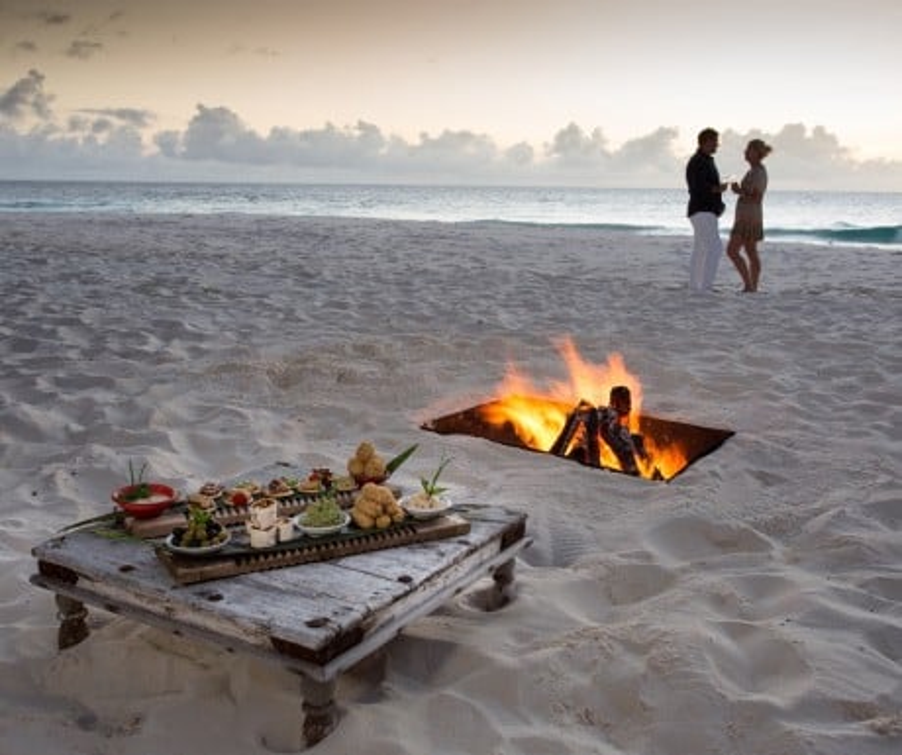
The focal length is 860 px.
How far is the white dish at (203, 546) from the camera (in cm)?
259.3
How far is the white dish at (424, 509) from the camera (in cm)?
300.4
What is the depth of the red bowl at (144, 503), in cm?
298.8
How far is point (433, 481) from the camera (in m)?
3.131
